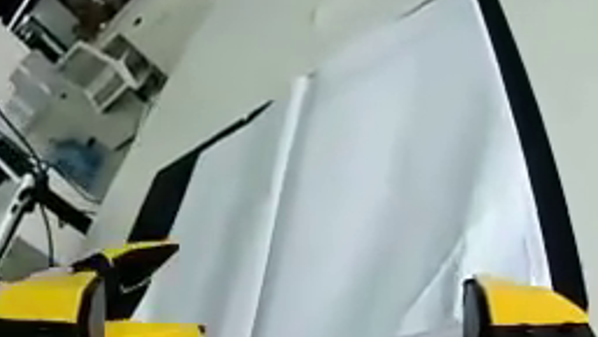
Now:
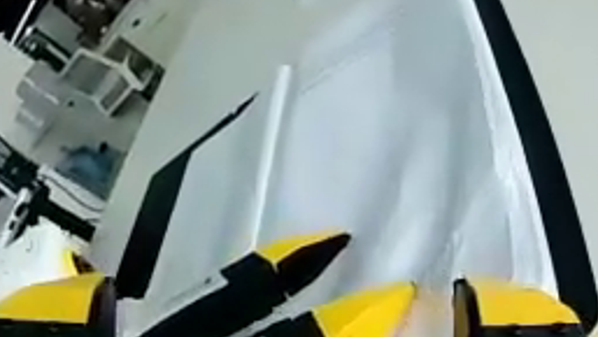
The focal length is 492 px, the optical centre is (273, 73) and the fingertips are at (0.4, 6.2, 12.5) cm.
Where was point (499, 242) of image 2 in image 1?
[505, 253]
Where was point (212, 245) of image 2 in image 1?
[221, 242]
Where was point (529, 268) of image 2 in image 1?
[529, 273]
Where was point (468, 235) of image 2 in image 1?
[475, 244]
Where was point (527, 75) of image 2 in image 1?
[533, 105]
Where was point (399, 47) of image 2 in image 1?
[417, 73]
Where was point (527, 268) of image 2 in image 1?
[527, 273]
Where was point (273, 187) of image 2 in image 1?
[287, 190]
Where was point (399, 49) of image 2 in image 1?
[417, 75]
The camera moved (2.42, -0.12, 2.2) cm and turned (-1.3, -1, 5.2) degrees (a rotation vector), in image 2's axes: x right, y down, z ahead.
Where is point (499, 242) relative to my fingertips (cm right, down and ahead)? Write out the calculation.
In image 1: (505, 253)
Lens distortion: too large to triangulate
Estimated depth ~ 17.2 cm
Right of the camera ~ 8.9 cm
Down from the camera ~ 6.7 cm
From the fingertips = (right, down, depth) - fingertips = (8.9, 6.7, 17.2) - (0.4, 6.2, 12.5) = (8.5, 0.5, 4.7) cm
Would the fingertips close on that exact spot? no
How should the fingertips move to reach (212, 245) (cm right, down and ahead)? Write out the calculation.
In image 1: (221, 242)
Lens distortion: small
Without the rotation = (221, 242) rotated by (1.3, 1, -5.2) degrees = (245, 233)
Parallax in x = 245 - 212 = 33 px
Pixels from centre = 245 - 273 = -28 px
Depth = (focal length * move right - pixels from centre * move ahead) / parallax = (492 * 2.42 - (-28) * 2.2) / 33 = (1190.64 - (-61.6)) / 33 = 1252.24 / 33 = 37.9 cm
Right of the camera ~ -4.9 cm
Down from the camera ~ 13.9 cm
From the fingertips = (right, down, depth) - fingertips = (-4.9, 13.9, 37.9) - (0.4, 6.2, 12.5) = (-5.3, 7.7, 25.4) cm
Would the fingertips close on that exact spot? no
